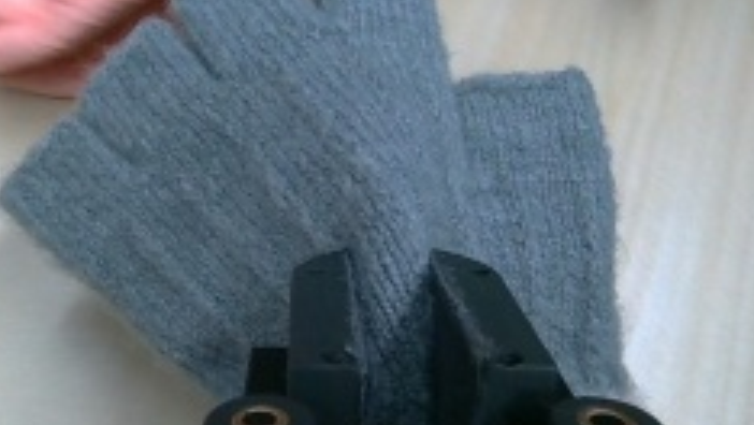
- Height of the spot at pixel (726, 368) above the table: 0 mm
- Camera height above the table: 155 mm
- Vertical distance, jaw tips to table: 53 mm
